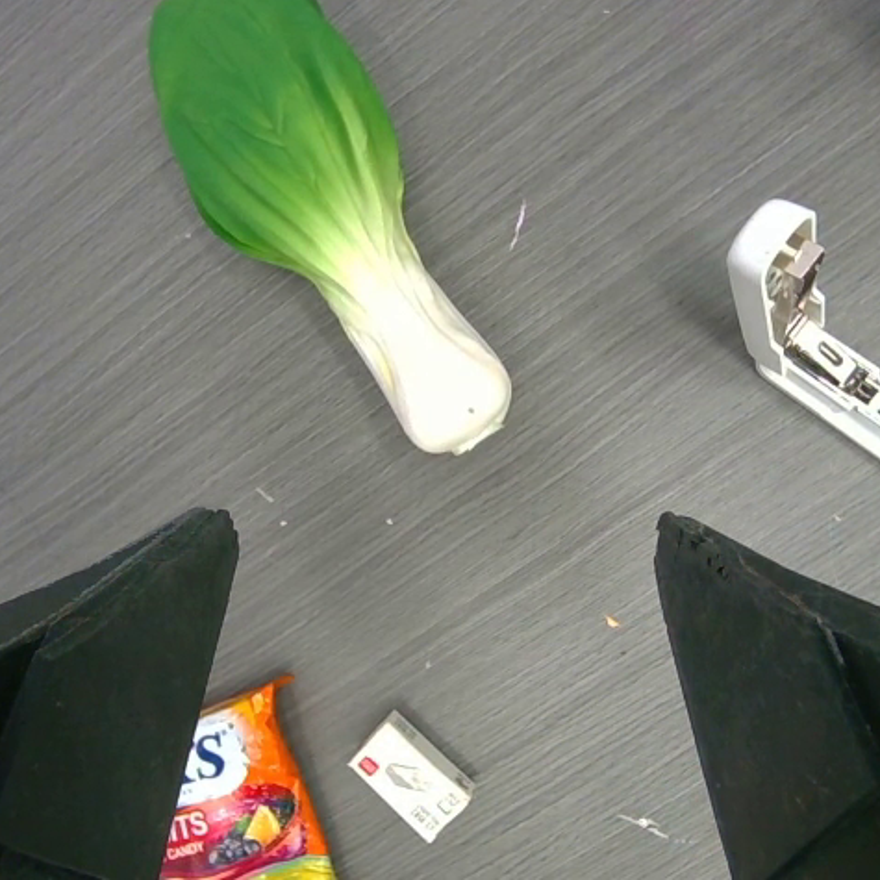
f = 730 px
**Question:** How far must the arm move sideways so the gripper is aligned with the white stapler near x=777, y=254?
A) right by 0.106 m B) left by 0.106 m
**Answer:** A

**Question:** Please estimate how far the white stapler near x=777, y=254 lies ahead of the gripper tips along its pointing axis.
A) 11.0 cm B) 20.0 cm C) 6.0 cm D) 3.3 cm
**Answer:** A

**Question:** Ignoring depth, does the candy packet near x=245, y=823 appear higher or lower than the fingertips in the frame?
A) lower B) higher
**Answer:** A

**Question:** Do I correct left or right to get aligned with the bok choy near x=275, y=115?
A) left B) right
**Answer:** A

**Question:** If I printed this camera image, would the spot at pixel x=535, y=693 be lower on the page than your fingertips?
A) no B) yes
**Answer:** B

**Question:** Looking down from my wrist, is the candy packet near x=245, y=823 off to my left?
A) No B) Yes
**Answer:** B

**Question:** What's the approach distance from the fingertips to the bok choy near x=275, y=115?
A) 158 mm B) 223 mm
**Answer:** B

